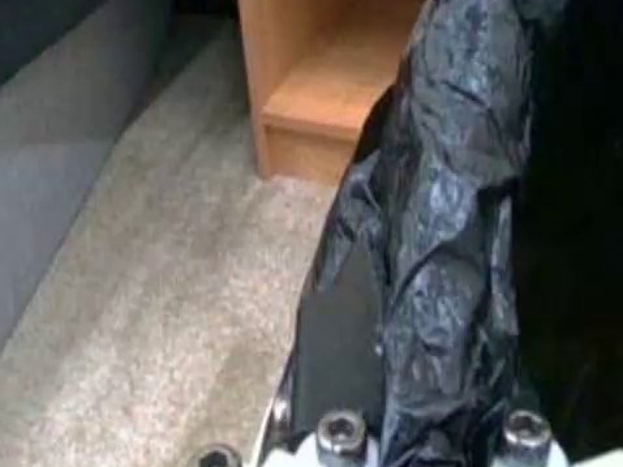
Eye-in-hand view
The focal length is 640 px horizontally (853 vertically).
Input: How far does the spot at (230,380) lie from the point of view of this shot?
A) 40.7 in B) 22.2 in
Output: B
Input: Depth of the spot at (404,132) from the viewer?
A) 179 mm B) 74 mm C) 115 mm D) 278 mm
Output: C
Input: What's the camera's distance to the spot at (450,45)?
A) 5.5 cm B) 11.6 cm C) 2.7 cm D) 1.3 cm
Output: B
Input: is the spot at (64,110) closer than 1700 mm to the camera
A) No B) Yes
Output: B
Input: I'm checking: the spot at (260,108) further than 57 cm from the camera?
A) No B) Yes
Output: B
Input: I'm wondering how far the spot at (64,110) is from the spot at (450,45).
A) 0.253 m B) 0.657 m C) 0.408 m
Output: B
